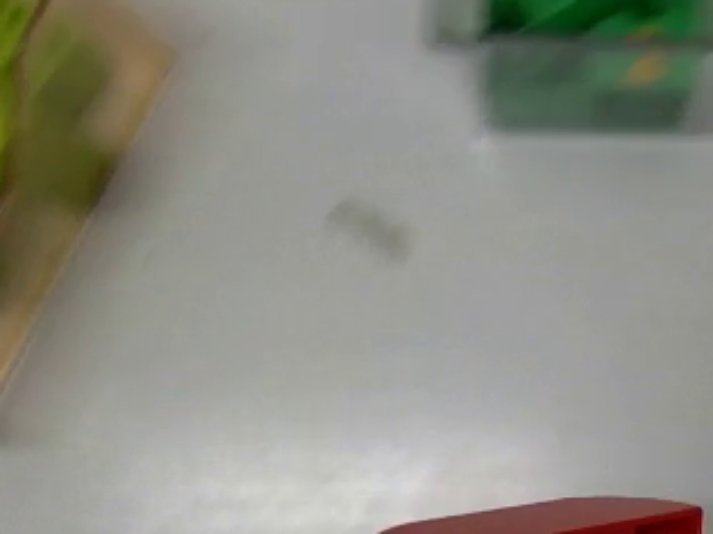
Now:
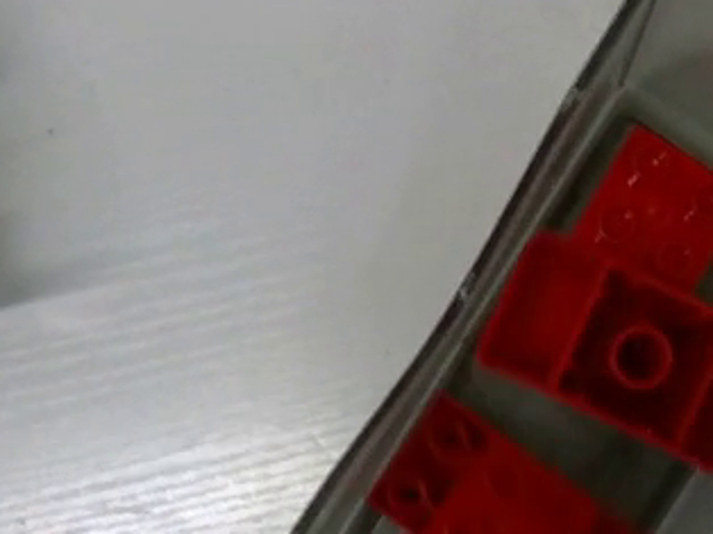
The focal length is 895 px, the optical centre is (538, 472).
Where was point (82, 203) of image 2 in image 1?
out of view
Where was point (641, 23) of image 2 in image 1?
out of view
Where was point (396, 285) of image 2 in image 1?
out of view
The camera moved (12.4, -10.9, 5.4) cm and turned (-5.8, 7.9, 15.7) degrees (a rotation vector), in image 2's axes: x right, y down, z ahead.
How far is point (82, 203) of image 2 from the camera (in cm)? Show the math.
In image 1: out of view, so can't triangulate
Estimated depth ≈ 22.1 cm
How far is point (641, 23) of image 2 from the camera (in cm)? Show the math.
In image 1: out of view, so can't triangulate
Estimated depth ≈ 17.7 cm
